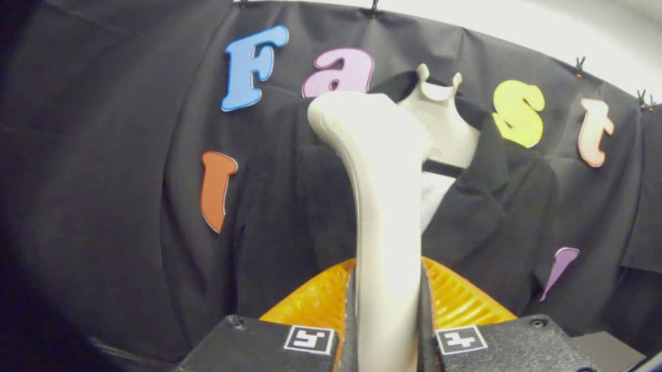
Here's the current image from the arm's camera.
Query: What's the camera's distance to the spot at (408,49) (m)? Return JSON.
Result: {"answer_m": 0.734}
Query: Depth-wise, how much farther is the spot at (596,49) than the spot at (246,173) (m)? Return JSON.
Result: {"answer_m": 0.223}
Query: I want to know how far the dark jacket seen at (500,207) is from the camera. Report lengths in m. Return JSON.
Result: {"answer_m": 0.250}
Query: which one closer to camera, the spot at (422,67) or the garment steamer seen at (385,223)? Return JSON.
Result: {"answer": "garment steamer seen at (385,223)"}
